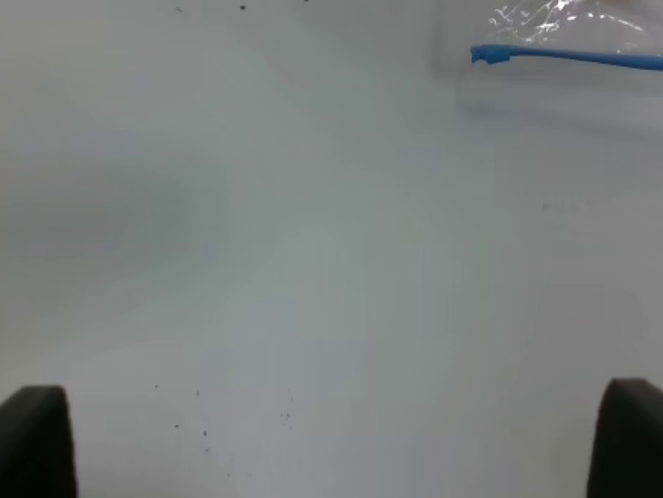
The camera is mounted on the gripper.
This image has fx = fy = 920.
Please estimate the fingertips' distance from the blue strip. about 15.7 inches
